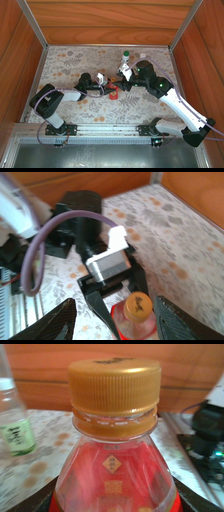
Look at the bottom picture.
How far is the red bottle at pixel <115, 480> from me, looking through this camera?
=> approximately 6.2cm
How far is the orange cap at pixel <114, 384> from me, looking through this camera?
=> approximately 5.0cm
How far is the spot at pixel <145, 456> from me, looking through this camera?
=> approximately 6.8cm
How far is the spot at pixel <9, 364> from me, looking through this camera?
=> approximately 60.9cm
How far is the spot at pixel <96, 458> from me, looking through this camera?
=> approximately 6.5cm
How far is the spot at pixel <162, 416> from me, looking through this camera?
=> approximately 62.9cm
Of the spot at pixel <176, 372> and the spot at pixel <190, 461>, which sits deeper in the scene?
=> the spot at pixel <176, 372>
